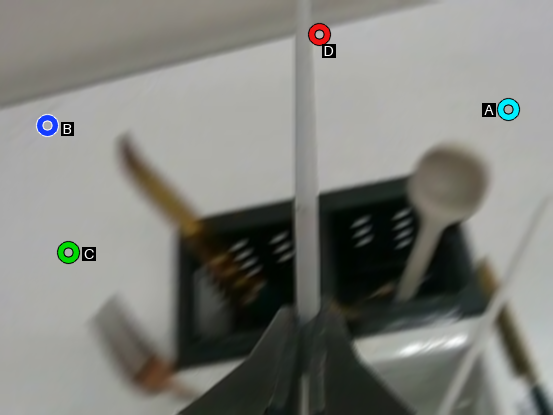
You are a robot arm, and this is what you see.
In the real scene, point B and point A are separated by 502 mm, point to point.
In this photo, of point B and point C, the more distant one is point B.
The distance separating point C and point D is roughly 361 mm.
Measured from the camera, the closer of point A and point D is point A.
